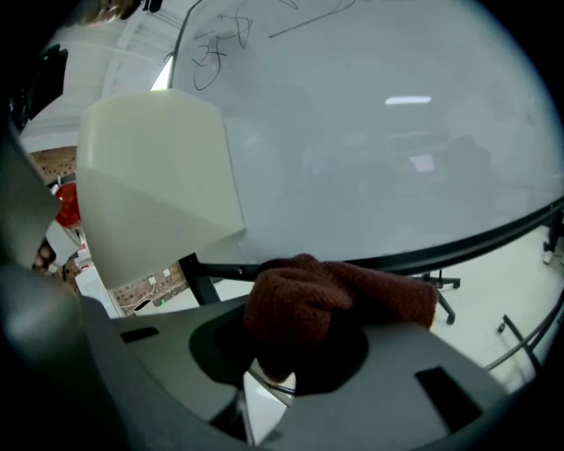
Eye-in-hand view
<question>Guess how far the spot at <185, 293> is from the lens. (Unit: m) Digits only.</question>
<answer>1.66</answer>
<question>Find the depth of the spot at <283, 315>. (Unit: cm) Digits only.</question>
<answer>8</answer>
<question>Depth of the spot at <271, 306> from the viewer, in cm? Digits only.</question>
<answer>8</answer>
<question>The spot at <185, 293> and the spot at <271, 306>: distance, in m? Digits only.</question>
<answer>2.36</answer>
